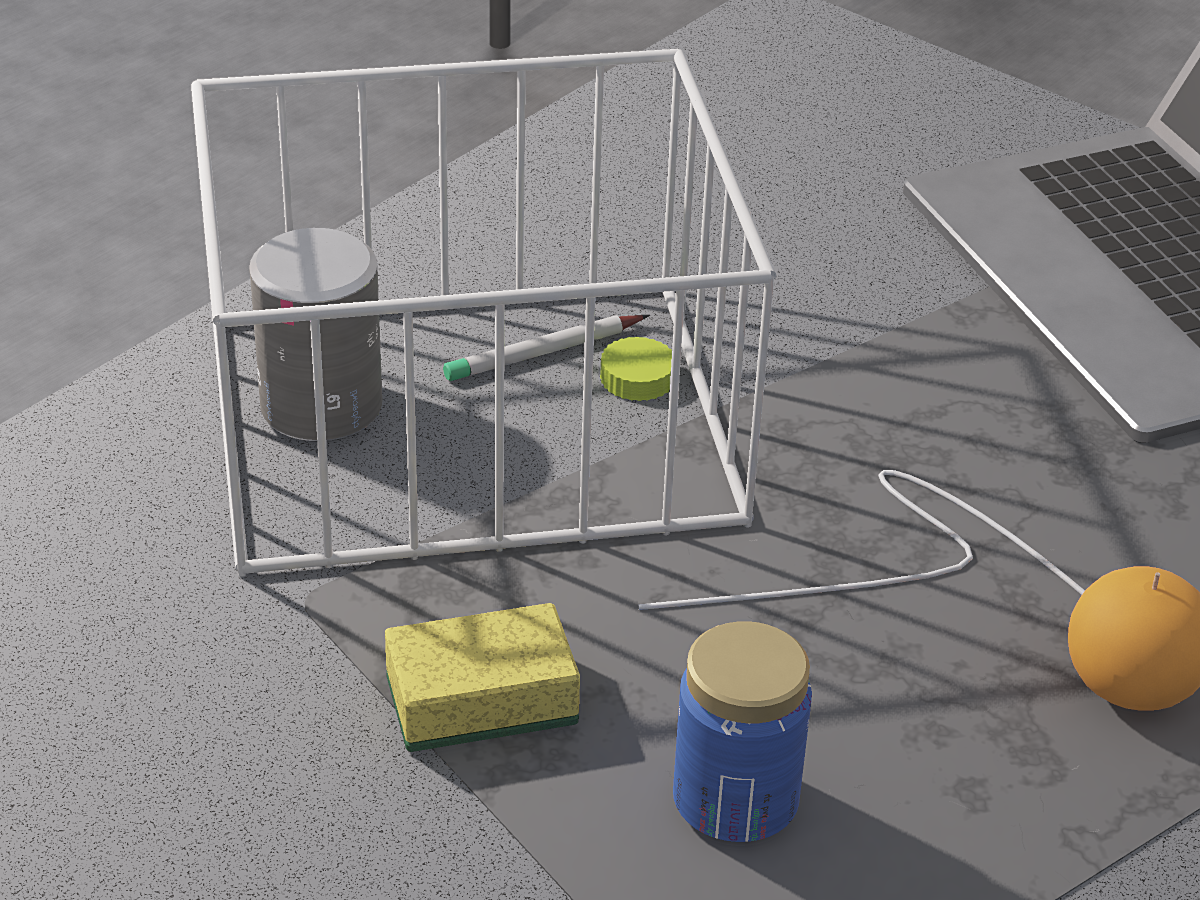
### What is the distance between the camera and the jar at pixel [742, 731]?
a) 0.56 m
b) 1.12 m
b) 1.12 m

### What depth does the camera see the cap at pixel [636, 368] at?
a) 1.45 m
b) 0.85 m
a) 1.45 m

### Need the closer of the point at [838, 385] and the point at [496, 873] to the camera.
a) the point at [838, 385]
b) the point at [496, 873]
b) the point at [496, 873]

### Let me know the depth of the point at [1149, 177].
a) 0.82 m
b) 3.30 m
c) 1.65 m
c) 1.65 m

